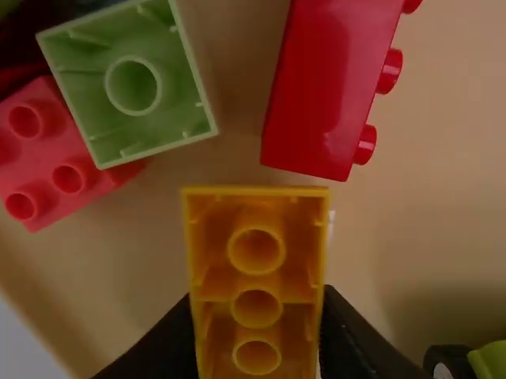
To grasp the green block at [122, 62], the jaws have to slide left.
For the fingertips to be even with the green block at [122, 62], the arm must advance 0.6 centimetres.
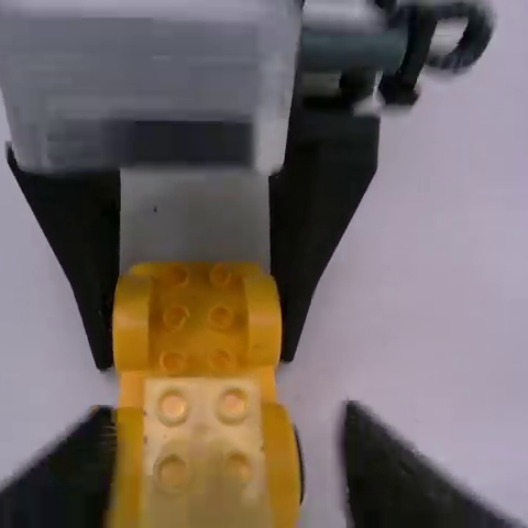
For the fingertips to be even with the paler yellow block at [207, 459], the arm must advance 0.9 centimetres.
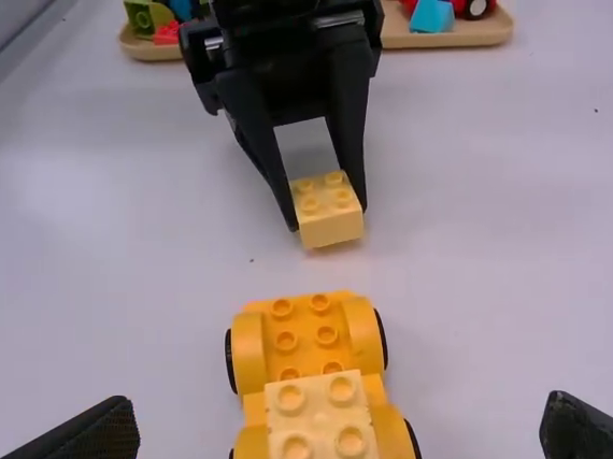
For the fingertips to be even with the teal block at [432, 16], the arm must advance 37.7 centimetres.
